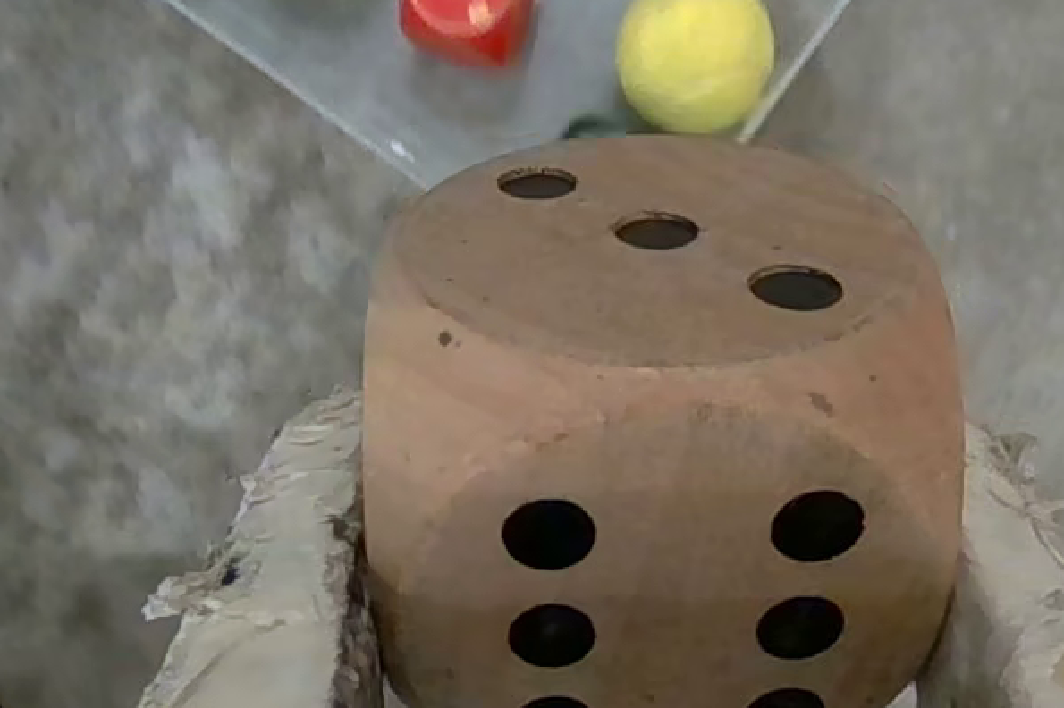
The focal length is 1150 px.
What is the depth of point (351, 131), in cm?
51.1
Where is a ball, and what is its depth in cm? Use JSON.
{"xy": [694, 27], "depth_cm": 44.9}
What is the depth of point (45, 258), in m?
0.537
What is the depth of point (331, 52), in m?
0.515
